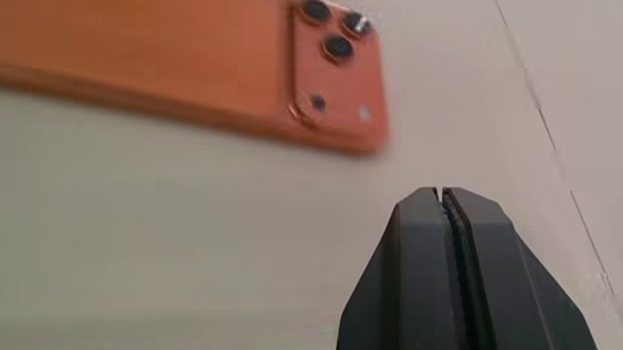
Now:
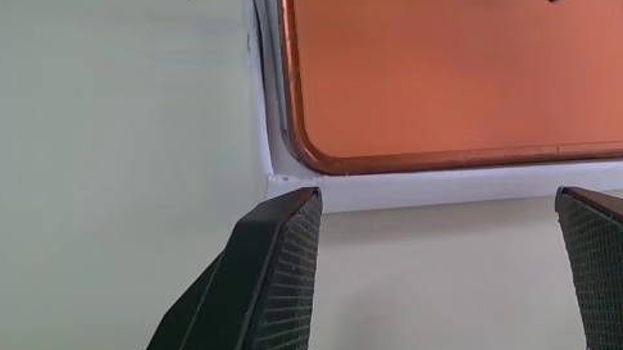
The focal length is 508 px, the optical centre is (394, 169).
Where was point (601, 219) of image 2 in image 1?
on the gripper
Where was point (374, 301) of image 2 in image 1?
out of view
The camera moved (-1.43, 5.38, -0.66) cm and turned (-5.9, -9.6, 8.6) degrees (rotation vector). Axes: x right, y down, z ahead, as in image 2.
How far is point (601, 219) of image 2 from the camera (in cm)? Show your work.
In image 1: it moves with the camera, so can't triangulate
Depth ≈ 8.1 cm
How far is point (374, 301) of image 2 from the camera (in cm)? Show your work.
In image 1: out of view, so can't triangulate
Depth ≈ 12.8 cm
